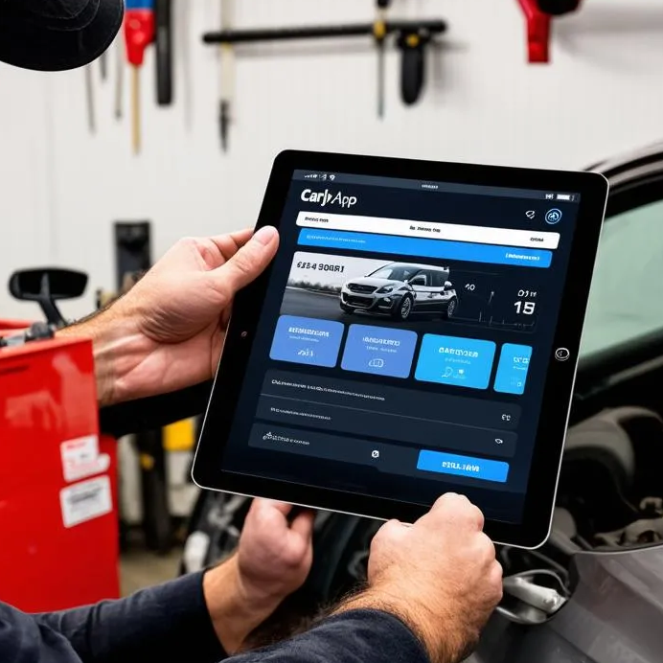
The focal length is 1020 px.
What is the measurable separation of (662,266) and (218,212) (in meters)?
1.58

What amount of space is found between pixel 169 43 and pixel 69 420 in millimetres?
1864

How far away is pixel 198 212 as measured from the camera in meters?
3.69

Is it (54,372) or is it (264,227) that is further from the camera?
(54,372)

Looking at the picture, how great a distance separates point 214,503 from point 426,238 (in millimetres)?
1506

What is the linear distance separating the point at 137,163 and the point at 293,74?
28.3 inches

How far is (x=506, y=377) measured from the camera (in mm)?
1070

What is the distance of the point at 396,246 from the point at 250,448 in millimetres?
282

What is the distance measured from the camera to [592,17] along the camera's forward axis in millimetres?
2874

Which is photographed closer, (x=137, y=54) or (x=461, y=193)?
(x=461, y=193)

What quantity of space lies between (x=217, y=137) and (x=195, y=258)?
232 cm

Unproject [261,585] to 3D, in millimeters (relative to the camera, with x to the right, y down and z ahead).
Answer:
(-86, 310, 1235)

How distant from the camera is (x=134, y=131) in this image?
12.3ft

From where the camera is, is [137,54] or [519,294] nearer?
[519,294]

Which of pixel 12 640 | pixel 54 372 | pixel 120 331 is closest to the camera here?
pixel 12 640

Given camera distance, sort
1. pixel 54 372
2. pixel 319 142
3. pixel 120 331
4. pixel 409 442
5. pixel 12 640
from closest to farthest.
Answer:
pixel 12 640 → pixel 409 442 → pixel 120 331 → pixel 54 372 → pixel 319 142

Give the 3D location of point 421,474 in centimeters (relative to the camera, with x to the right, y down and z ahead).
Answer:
(9, 15, 108)

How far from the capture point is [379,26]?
3160 mm

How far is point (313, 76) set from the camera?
3409mm

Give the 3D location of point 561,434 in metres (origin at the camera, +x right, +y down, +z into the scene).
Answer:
(0.23, 0.10, 1.03)

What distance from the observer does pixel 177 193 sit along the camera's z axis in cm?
372

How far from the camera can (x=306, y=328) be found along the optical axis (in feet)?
3.85

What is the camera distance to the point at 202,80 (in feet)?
11.9
